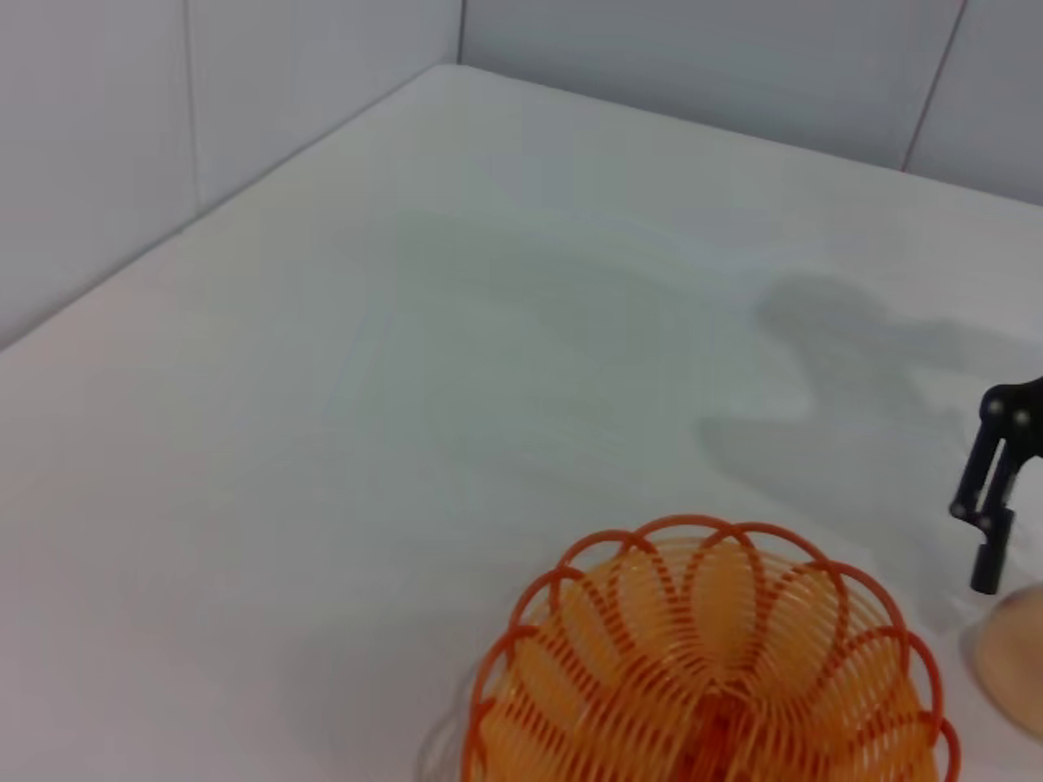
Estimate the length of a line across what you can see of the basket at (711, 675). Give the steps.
Actual span: about 14.2 cm
Opposite edges: (491, 648), (928, 648)
Span in pixels = 928 - 491 = 437 px
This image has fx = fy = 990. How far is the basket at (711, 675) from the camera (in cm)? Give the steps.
Depth = focal length * actual span / span in pixels = 990 * 14.2 / 437 = 32.2 cm
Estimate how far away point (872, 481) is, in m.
0.465
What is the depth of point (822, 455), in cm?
47.6
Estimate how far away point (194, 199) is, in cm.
55.7
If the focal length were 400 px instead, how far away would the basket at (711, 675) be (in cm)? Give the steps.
Depth = focal length * actual span / span in pixels = 400 * 14.2 / 437 = 13.0 cm
